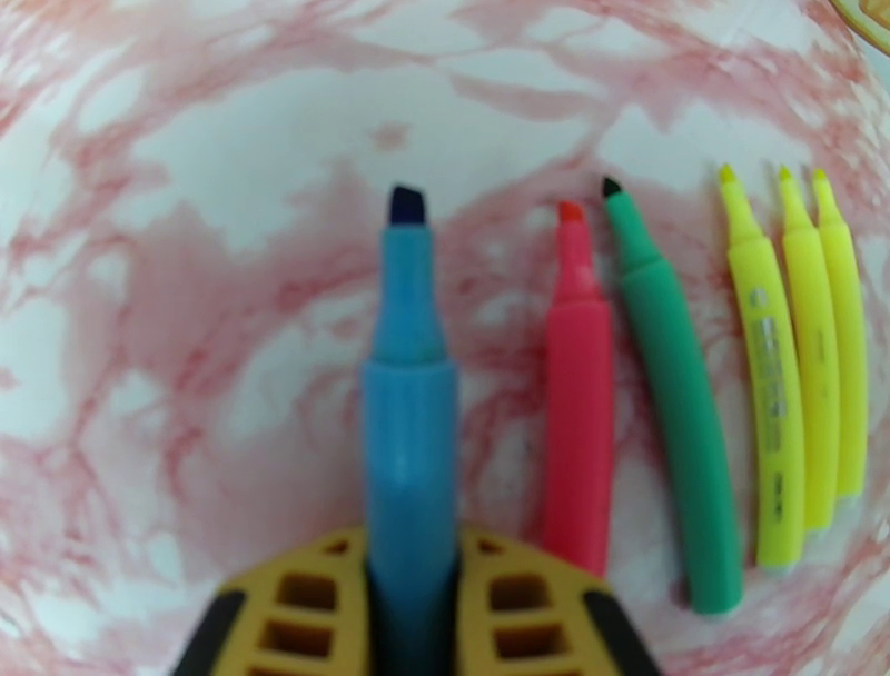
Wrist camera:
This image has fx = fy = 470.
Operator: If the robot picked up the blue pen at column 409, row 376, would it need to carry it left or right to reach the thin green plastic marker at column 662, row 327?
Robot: Right.
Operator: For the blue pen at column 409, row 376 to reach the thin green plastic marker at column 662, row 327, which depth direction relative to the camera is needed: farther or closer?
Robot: Farther.
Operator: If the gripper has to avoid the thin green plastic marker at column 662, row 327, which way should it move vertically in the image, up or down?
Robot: Down.
